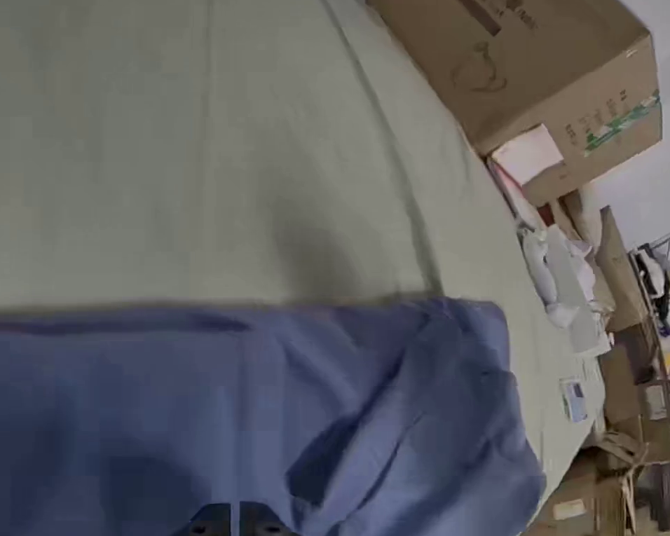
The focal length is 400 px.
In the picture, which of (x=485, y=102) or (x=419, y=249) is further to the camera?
(x=485, y=102)

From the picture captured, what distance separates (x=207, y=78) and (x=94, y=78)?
0.087m

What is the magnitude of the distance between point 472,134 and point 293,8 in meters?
0.475

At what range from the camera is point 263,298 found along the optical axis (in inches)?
7.53

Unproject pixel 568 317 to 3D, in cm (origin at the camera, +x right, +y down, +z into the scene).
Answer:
(45.8, 7.2, 70.5)

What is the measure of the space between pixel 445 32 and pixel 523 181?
405 millimetres

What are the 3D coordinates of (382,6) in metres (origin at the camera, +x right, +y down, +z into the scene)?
(0.172, -0.733, 0.992)

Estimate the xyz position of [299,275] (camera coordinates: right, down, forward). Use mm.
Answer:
(-19, 4, 218)

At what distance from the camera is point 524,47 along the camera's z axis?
2.412ft

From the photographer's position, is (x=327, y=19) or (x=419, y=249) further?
(x=327, y=19)

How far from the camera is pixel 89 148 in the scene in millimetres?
161

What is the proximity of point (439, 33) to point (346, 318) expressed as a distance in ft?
3.034

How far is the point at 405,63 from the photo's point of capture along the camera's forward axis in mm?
780

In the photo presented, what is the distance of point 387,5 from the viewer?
3.218 feet

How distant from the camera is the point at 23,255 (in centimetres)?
11.7

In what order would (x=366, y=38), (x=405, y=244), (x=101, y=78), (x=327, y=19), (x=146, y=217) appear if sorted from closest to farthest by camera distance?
(x=146, y=217), (x=101, y=78), (x=405, y=244), (x=327, y=19), (x=366, y=38)

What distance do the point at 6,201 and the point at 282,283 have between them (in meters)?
0.137

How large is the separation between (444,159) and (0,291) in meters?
0.556

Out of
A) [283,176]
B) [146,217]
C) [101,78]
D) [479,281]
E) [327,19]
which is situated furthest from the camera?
[327,19]

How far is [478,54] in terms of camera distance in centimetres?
80.7

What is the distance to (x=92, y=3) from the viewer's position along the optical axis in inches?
8.71

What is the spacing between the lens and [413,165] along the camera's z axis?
0.442 meters

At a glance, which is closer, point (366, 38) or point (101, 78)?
point (101, 78)
